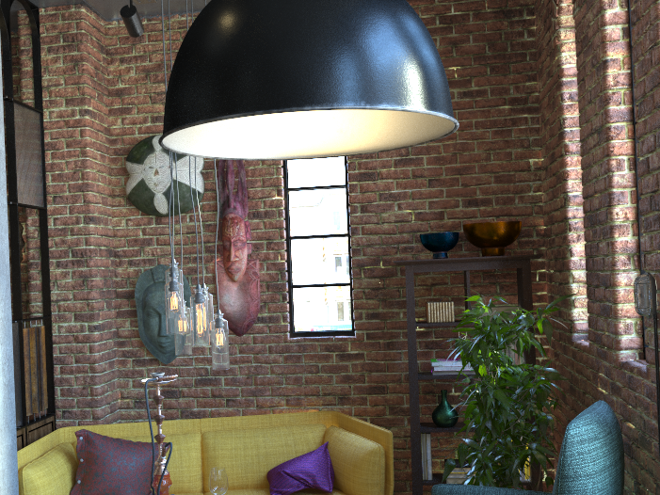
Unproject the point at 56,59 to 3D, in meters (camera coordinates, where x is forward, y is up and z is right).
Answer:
(4.98, 1.15, -1.67)

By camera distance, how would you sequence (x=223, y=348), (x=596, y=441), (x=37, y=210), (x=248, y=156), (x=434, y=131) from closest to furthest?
(x=434, y=131), (x=248, y=156), (x=596, y=441), (x=223, y=348), (x=37, y=210)

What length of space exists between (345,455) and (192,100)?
141 inches

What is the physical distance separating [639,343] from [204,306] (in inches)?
70.4

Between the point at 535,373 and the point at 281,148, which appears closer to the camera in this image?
the point at 281,148

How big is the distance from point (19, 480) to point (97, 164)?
1981 millimetres

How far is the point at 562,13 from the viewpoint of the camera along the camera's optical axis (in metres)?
4.38

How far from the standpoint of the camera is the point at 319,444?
4.94 meters

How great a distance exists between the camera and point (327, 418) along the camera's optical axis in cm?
512

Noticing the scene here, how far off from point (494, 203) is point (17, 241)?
9.20 feet

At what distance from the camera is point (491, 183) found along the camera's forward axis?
5.09m

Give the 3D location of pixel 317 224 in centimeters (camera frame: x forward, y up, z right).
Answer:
(530, 15, -8)

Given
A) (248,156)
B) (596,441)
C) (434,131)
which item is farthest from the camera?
(596,441)

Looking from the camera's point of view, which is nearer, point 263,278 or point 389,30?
point 389,30

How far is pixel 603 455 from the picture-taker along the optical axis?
112 inches

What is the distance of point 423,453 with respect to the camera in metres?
4.80

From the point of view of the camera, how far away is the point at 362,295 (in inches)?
203

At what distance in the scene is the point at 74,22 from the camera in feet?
16.4

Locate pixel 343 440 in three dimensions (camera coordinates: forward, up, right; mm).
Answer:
(4709, -1099, 75)

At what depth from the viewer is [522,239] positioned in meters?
5.07

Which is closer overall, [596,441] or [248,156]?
[248,156]

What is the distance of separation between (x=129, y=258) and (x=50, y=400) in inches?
40.3

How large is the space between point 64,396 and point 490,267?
2634mm
